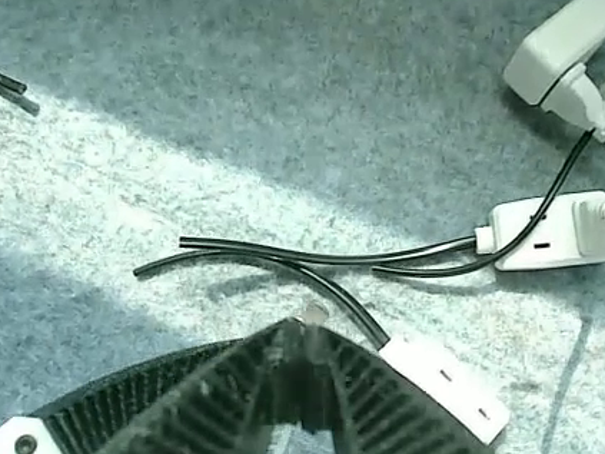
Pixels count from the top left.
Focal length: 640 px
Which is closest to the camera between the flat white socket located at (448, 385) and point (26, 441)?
point (26, 441)
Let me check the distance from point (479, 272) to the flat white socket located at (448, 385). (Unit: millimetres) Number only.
51
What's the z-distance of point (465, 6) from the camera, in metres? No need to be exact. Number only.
0.30
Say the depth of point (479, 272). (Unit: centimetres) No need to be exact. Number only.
28
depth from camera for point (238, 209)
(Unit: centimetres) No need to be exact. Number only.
30
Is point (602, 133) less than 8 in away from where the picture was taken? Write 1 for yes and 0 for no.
0
